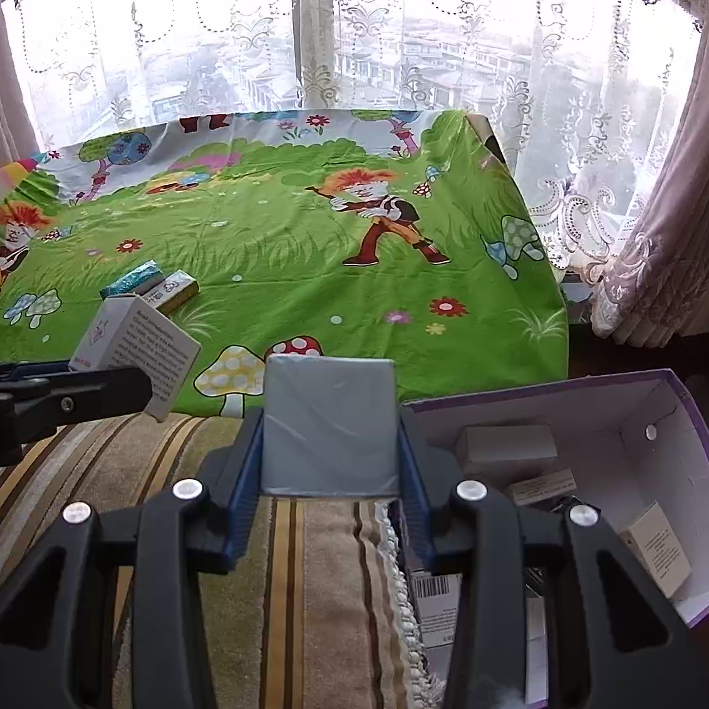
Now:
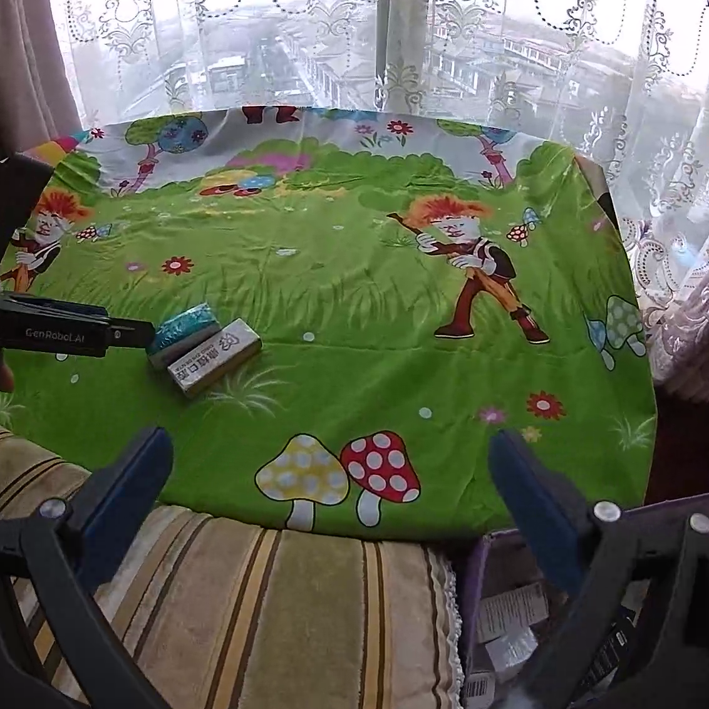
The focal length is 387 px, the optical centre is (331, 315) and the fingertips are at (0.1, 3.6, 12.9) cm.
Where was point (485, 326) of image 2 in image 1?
[389, 255]
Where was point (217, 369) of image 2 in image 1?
[162, 307]
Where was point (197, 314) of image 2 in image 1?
[144, 269]
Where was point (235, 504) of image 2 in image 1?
[179, 403]
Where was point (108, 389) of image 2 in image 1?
[75, 341]
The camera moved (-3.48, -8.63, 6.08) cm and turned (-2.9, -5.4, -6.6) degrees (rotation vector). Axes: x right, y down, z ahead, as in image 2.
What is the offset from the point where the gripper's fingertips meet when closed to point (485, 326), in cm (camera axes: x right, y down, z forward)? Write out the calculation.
In image 1: (389, 255)
Lens distortion: small
Corrected for the turn = (389, 255) rotated by (2.9, 5.4, 6.6) degrees = (435, 243)
Parallax in y = 243 − 326 = -83 px
Pixels from centre = 243 − 315 = -72 px
Depth = (focal length × move down − pixels from centre × move ahead) / parallax = (387 × (-8.63) − (-72) × 6.08) / (-83) = (-3339.81 − (-437.76)) / (-83) = -2902.05 / (-83) = 35.0 cm
Right of the camera ≈ 14.7 cm
Down from the camera ≈ 1.1 cm
Offset = (right, down, depth) − fingertips = (14.7, 1.1, 35.0) − (0.1, 3.6, 12.9) = (14.6, -2.5, 22.1) cm
If I closed now, would that point be between the fingertips? no
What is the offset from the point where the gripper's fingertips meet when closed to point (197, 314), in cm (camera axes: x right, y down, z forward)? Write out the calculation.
In image 1: (144, 269)
Lens distortion: too large to triangulate
Depth ≈ 32.0 cm
Right of the camera ≈ -11.6 cm
Down from the camera ≈ -0.1 cm
Offset = (right, down, depth) − fingertips = (-11.6, -0.1, 32.0) − (0.1, 3.6, 12.9) = (-11.7, -3.7, 19.1) cm
If I closed now, would that point be between the fingertips? no
